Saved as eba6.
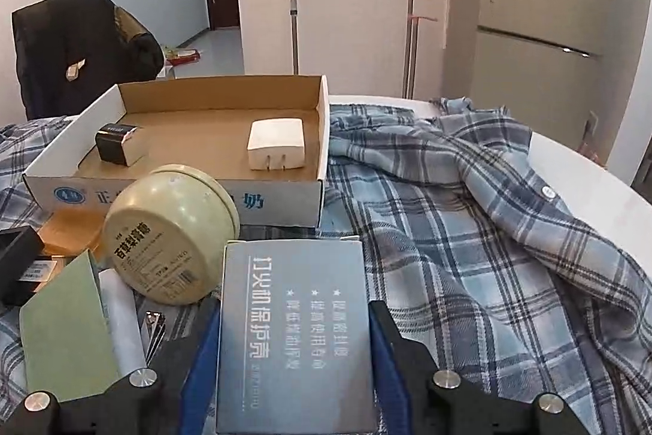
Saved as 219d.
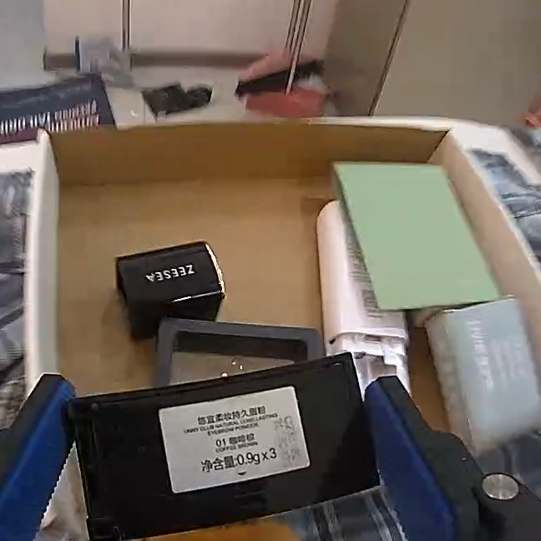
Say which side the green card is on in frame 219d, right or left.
Right
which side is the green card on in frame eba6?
Left
